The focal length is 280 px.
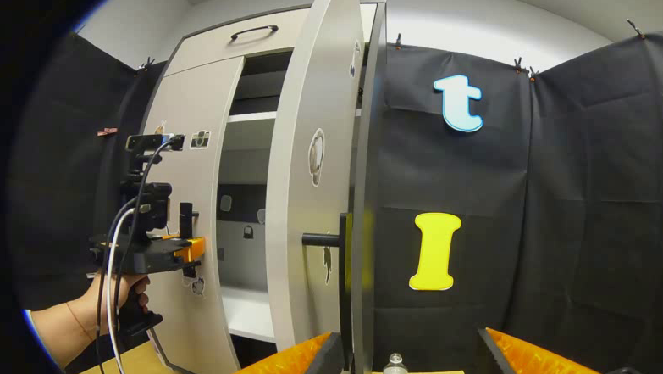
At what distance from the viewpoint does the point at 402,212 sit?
0.88 m

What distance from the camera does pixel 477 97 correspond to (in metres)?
0.90

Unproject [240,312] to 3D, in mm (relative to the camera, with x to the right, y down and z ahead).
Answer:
(-213, 289, 507)

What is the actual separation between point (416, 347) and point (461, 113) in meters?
1.03

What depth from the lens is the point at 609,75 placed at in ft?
1.50

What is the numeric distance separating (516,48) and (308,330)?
1.48 meters

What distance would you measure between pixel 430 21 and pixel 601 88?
0.83 metres

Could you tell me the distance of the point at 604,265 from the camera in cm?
44.6

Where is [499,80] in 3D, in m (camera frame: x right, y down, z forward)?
(0.665, -0.541, 0.915)

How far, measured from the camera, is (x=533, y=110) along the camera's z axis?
885 millimetres

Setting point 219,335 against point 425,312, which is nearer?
point 219,335

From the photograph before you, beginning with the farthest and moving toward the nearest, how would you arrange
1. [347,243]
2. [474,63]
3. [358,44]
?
[474,63] → [358,44] → [347,243]

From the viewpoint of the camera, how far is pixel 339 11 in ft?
0.71

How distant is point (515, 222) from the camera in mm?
843

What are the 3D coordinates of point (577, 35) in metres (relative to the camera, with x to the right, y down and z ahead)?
(1.424, -1.228, 0.938)

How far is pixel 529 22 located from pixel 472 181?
1226 mm

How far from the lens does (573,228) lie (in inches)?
23.95

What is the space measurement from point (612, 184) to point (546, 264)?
410 millimetres

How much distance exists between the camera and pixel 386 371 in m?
0.49

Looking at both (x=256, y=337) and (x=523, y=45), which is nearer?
(x=256, y=337)

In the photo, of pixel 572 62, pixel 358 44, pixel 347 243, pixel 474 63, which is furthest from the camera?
pixel 474 63

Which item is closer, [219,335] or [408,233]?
[219,335]

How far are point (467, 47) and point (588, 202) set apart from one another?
911 millimetres
